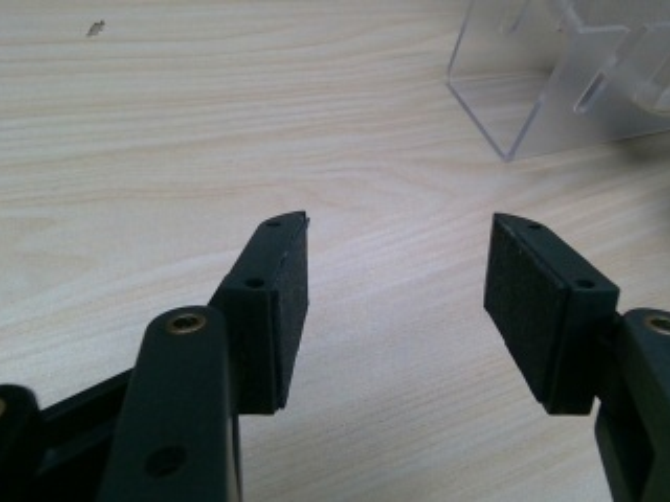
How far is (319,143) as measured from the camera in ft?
0.688

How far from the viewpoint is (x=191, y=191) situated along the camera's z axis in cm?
18.5

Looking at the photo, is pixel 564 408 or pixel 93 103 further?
pixel 93 103

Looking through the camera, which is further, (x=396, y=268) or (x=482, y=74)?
(x=482, y=74)

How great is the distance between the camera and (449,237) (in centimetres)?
18.7

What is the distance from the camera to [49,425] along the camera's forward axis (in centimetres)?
6.6

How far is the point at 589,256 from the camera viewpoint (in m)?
0.190

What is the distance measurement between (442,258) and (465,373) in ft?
0.156

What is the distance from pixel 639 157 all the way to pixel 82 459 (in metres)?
0.274

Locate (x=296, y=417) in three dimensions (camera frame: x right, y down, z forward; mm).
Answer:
(-12, 51, 139)

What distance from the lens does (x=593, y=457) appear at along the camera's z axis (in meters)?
0.141

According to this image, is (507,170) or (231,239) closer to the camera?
(231,239)

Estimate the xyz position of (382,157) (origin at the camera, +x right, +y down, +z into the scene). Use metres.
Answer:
(0.022, -0.043, 0.209)

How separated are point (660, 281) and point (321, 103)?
0.176 meters

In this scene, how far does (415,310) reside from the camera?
0.542 ft

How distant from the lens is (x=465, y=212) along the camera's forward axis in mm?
196
